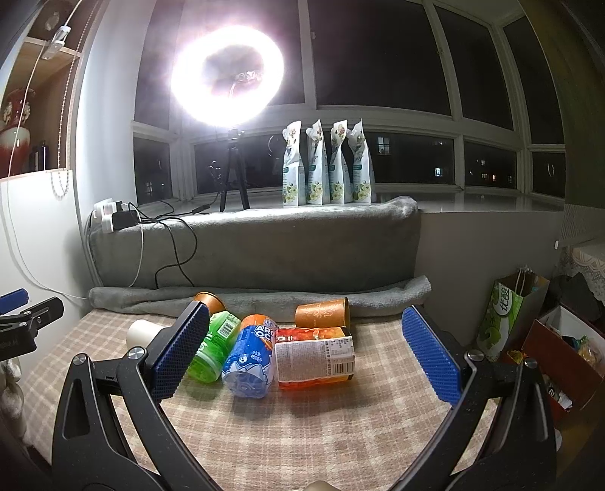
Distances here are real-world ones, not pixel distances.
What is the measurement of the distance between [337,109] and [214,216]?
3.155 ft

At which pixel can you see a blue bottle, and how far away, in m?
(252,359), 0.256 m

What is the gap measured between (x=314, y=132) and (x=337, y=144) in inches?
2.78

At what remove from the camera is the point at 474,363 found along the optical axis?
58 mm

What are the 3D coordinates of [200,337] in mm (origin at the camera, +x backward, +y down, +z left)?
(-98, 48, 50)

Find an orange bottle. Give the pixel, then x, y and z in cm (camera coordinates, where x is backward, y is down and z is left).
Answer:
(314, 357), at (-24.8, 13.9, -1.2)

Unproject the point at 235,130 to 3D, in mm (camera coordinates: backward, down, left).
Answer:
(-507, -263, 165)

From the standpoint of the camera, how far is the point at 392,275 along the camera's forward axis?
472mm

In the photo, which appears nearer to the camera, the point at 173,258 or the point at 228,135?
the point at 173,258

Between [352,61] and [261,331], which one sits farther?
[352,61]

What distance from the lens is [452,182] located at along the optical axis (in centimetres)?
121.1

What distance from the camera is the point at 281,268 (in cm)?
46.3

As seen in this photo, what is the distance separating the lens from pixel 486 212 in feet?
1.421

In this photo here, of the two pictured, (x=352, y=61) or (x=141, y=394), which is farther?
(x=352, y=61)

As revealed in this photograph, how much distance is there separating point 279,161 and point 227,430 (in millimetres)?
1200

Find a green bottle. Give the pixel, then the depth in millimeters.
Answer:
[214,348], 288 millimeters

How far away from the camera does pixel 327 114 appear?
1.091 m

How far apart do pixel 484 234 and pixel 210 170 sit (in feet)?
4.208

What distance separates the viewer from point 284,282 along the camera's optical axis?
0.472 metres

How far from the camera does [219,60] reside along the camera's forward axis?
0.444 metres
